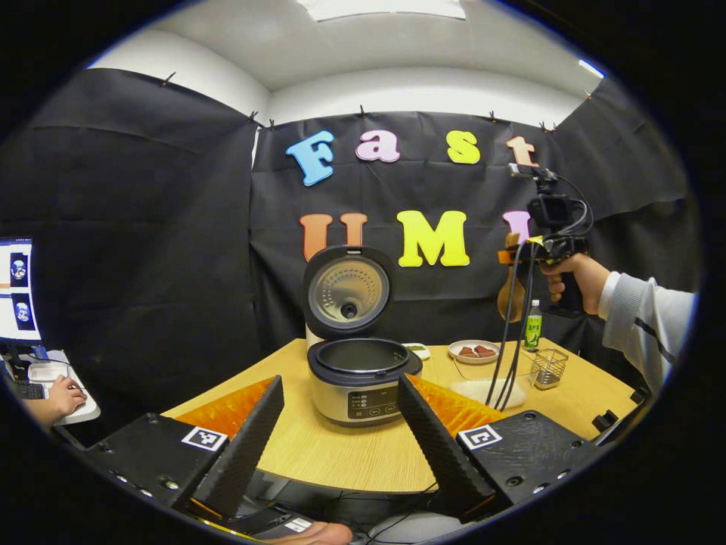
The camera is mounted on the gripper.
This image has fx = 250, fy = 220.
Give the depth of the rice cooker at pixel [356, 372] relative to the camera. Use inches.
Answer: 15.3 in.
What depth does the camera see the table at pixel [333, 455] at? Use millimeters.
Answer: 288 mm.
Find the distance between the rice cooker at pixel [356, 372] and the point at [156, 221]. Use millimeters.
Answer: 894 mm.
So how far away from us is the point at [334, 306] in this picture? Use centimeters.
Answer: 57.2 cm.
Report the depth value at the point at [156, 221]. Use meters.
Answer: 0.630 m.
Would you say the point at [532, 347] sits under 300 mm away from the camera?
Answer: No.
